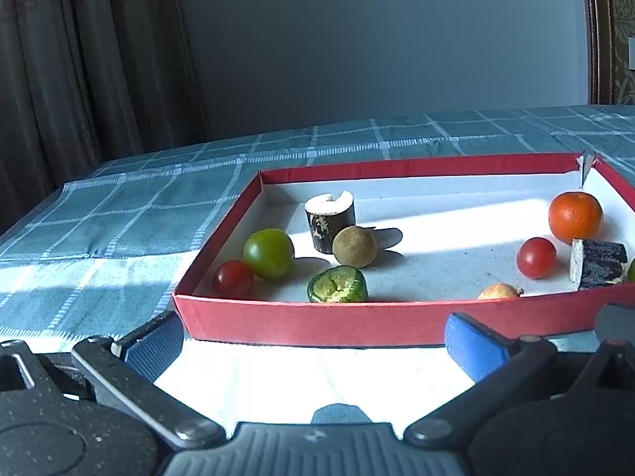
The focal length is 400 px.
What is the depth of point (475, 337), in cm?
11.0
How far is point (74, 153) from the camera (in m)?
0.784
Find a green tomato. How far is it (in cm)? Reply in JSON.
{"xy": [267, 251], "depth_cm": 25.5}
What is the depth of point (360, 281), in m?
0.211
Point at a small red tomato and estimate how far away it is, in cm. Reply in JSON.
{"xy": [535, 258], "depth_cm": 22.2}
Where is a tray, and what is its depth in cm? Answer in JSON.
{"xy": [461, 217], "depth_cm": 30.8}
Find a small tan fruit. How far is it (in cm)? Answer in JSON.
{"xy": [354, 246], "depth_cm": 25.6}
